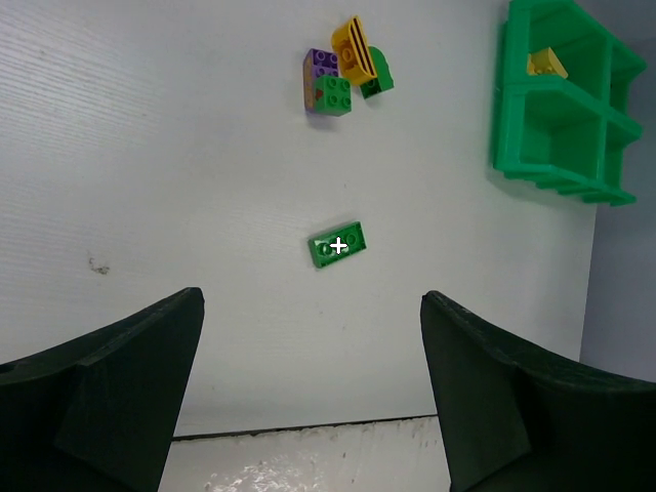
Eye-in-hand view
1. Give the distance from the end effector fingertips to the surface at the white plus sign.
Something like 277 mm.
